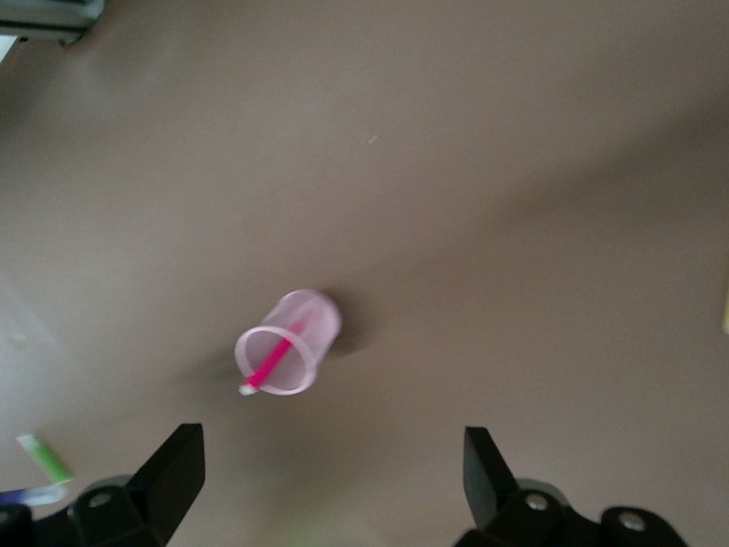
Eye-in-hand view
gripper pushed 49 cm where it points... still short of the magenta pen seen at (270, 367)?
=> No.
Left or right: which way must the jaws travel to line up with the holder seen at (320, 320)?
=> left
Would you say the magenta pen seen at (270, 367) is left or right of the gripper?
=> left
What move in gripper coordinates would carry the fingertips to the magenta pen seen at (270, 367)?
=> 9.4 cm to the left, 8.1 cm down, 32.3 cm forward.
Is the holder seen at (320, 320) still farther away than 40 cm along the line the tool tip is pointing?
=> No.
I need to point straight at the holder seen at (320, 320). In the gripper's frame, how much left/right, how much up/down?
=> 3.9 cm to the left, 3.1 cm down.
